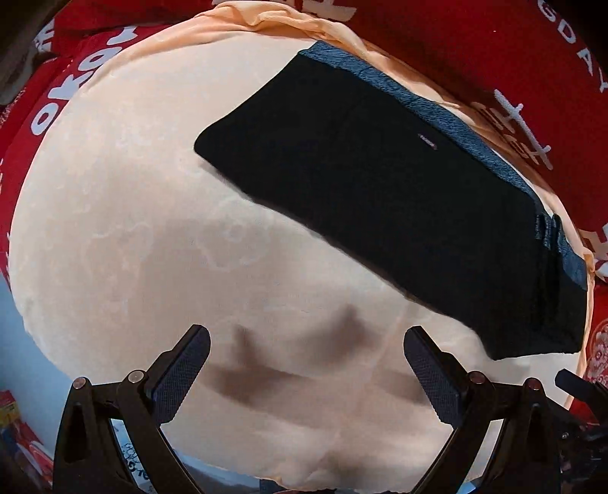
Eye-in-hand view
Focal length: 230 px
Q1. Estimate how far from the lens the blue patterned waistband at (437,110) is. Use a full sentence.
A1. The depth of the blue patterned waistband at (437,110) is 19.5 cm.

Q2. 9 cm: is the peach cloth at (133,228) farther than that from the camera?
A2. yep

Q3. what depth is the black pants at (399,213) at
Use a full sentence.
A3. From where the picture was taken, the black pants at (399,213) are about 19.6 cm away.

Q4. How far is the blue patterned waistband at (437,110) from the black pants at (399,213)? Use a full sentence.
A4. Measured point to point, the blue patterned waistband at (437,110) and the black pants at (399,213) are 14.4 cm apart.

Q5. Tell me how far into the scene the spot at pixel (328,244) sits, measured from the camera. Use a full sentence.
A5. The image puts the spot at pixel (328,244) at a depth of 18.6 cm.

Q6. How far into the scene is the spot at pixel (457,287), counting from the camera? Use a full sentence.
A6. Looking through the camera, the spot at pixel (457,287) is about 20.0 cm away.

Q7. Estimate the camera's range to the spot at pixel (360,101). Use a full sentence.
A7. Measured from the camera, the spot at pixel (360,101) is 19.6 cm away.

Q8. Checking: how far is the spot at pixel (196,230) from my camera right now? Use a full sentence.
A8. The depth at the spot at pixel (196,230) is 17.8 cm.

